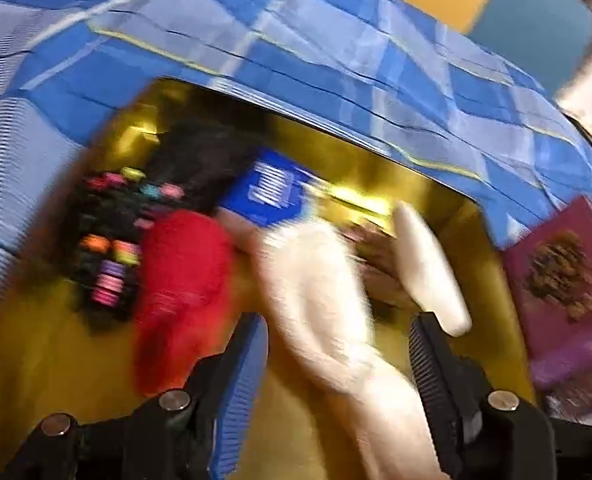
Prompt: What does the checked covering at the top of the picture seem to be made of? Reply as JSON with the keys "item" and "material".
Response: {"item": "checked covering", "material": "fabric"}

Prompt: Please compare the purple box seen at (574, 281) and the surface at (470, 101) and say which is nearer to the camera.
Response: purple box seen at (574, 281)

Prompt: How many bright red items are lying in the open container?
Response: There is one bright red item in the container.

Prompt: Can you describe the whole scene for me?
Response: An open container with a yellowish-gold inside holds a mix of items, including a soft-looking red one, a long whitish one and a dark bundle with colourful bits. It sits by a blue checked cloth, with part of a purple object at the right edge. Dark gripper parts reach in from the bottom, and the picture is rather blurry.

